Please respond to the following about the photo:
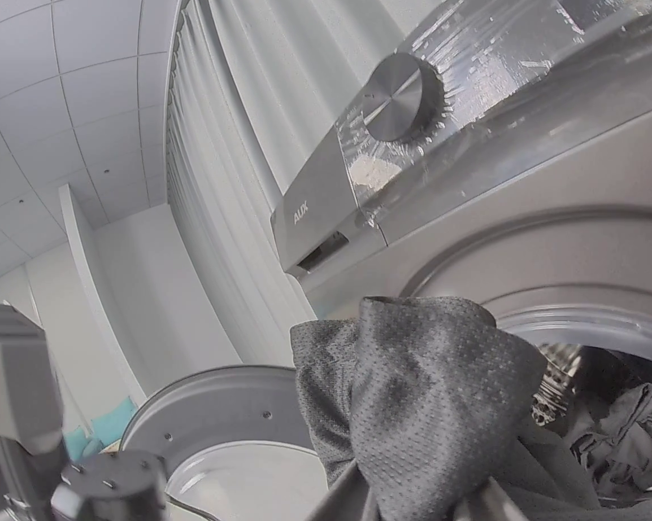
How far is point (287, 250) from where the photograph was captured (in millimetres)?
392

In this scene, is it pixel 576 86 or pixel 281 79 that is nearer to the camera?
pixel 576 86

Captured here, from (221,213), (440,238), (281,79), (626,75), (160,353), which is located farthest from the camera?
(160,353)

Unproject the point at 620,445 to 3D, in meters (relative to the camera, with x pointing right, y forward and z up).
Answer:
(0.339, 0.192, -0.226)

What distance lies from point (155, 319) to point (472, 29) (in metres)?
4.32

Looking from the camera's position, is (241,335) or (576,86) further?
(241,335)

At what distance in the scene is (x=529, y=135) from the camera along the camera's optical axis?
121 millimetres

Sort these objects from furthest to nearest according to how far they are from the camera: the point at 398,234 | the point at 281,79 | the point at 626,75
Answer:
the point at 281,79
the point at 398,234
the point at 626,75

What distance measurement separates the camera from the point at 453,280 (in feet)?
0.69

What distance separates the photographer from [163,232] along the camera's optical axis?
4.10 meters

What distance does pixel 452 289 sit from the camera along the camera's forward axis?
21.5 centimetres

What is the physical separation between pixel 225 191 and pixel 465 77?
186.5 centimetres

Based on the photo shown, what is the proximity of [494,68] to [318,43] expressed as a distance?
37.35 inches

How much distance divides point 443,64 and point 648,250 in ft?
0.51

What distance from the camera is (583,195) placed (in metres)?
0.11

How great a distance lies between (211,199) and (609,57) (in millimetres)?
2339

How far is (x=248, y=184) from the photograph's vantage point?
1.49 meters

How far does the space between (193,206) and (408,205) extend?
295.5 cm

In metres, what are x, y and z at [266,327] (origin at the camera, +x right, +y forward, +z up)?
(-0.449, 2.195, -0.489)

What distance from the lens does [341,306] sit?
0.35 metres

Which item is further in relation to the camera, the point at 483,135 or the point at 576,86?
the point at 483,135

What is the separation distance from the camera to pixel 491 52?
0.395 feet

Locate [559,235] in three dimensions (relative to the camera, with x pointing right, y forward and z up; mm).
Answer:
(129, 131, 17)
